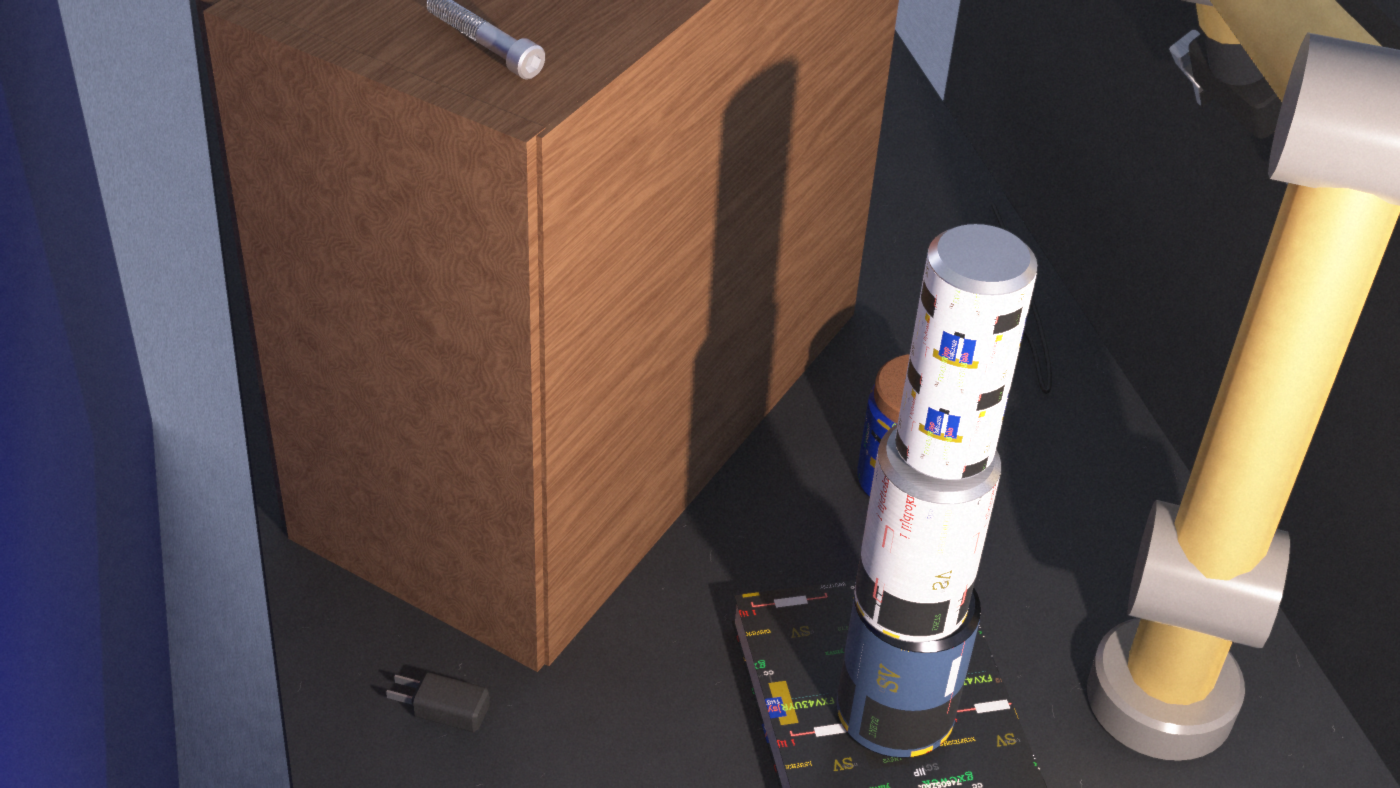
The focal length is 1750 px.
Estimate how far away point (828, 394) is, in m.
1.346
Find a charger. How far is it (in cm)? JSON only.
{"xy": [445, 700], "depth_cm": 109.2}
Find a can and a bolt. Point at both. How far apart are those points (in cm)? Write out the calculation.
Can: pixel (964, 350), depth ≈ 85.2 cm
Bolt: pixel (492, 38), depth ≈ 89.9 cm
Gap across the image ≈ 28.6 cm
Depth gap = 89.9 − 85.2 = 4.7 cm
Total distance = √(gap across the image² + depth gap²) = √(28.6² + 4.7²) = 29.0 cm
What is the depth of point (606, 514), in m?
1.124
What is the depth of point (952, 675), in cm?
102.0
